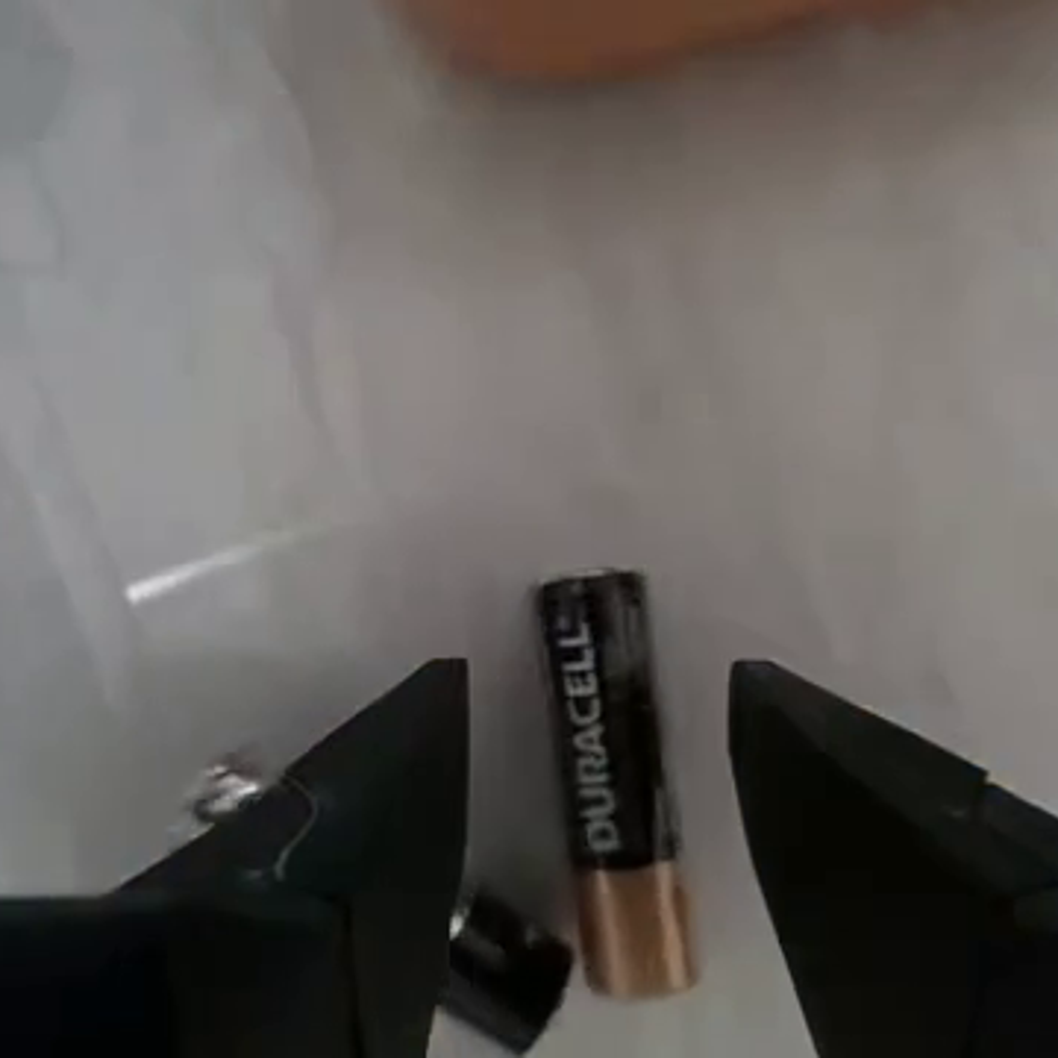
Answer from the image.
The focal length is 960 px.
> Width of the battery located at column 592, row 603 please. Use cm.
About 1.2 cm
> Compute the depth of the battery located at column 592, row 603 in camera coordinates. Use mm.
About 111 mm
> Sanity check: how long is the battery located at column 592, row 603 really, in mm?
About 49 mm
